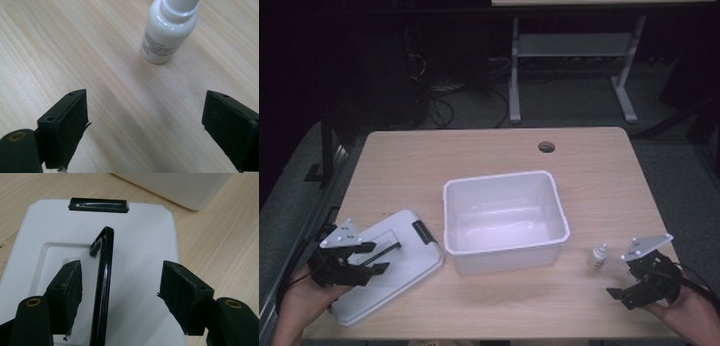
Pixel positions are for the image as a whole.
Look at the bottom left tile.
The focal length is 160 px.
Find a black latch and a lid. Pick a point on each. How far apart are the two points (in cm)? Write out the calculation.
Black latch: pixel (99, 204), depth: about 18.6 cm
Lid: pixel (43, 228), depth: about 18.0 cm
Difference in the image plane: about 7.0 cm
Depth difference = 18.6 - 18.0 = 0.6 cm
Distance = sqrt(difference in the image plane^2 + depth difference^2) = sqrt(7.0^2 + 0.6^2) = 7.0 cm
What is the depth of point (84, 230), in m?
0.178
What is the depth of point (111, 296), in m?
0.151
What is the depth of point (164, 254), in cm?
16.4
